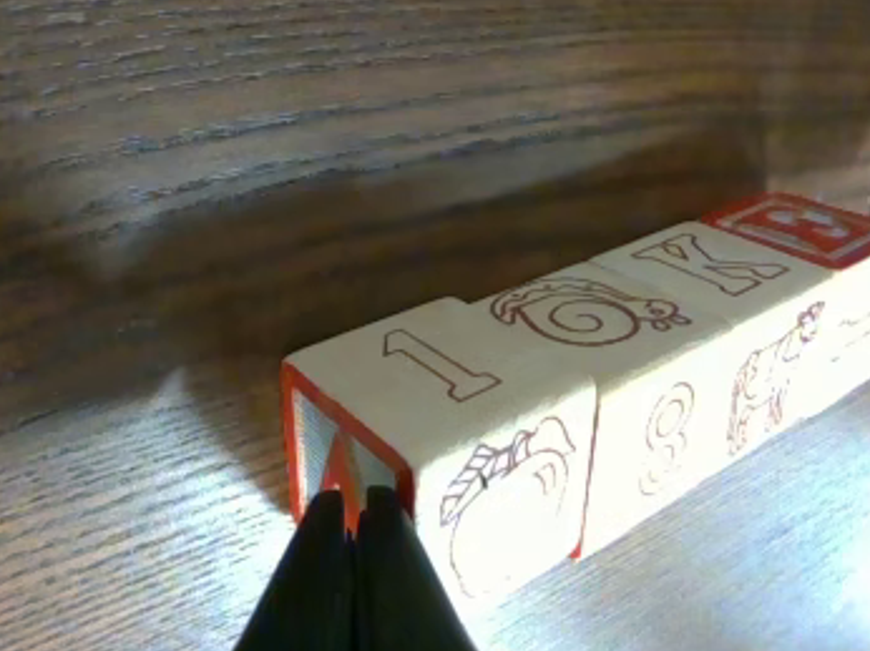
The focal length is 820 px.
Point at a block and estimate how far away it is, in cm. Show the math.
Position in the image: (436, 408)
Endpoints: (288, 359), (581, 515)
Size in pixels = √((581 − 288)² + (515 − 359)²) = 332 px
True size ≈ 4.3 cm
Depth = focal length × true size / size in pixels = 820 × 4.3 / 332 = 10.6 cm
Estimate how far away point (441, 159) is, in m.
0.117
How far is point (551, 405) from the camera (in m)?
0.098
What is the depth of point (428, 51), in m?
0.110
